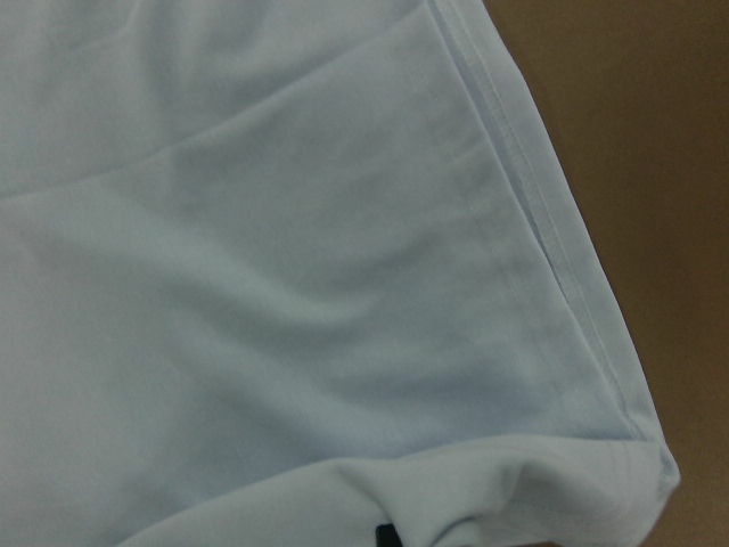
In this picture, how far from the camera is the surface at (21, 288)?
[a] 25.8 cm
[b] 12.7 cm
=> a
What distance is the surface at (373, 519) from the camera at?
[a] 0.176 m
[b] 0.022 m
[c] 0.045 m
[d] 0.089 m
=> a
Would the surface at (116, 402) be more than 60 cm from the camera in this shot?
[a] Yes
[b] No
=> b
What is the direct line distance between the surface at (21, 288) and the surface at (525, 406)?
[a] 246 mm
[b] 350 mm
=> a
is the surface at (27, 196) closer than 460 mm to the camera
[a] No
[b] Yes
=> b
